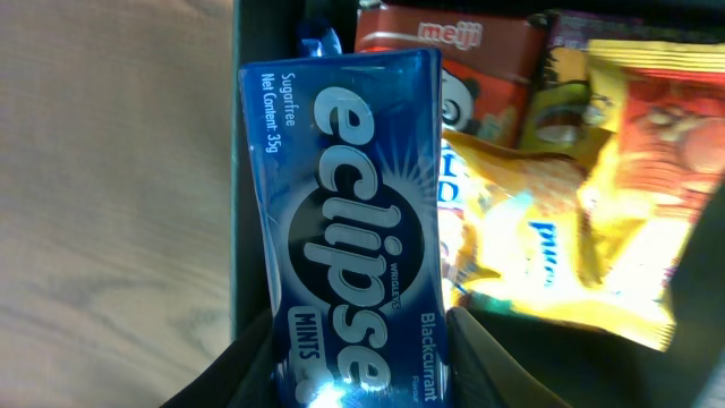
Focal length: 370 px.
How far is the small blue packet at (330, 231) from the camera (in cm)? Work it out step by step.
True span ≈ 3.5 cm
Edges: (263, 233), (437, 228)
Apparent span = √((437 - 263)² + (233 - 228)²) = 174 px
Depth = focal length · true span / apparent span = 370 · 3.5 / 174 = 7.4 cm
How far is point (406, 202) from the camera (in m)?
0.072
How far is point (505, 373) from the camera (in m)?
0.061
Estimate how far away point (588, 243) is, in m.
0.145
